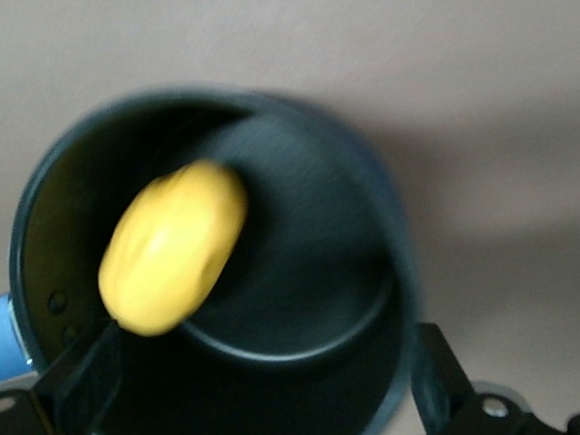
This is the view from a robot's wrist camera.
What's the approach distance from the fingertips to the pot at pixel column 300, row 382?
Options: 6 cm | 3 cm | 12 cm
6 cm
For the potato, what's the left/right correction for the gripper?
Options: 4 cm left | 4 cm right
4 cm left
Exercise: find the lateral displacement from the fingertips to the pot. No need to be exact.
1 cm right.
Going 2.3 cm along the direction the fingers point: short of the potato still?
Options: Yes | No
Yes
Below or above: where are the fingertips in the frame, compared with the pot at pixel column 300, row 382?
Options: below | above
above
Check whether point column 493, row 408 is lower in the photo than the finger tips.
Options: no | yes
yes
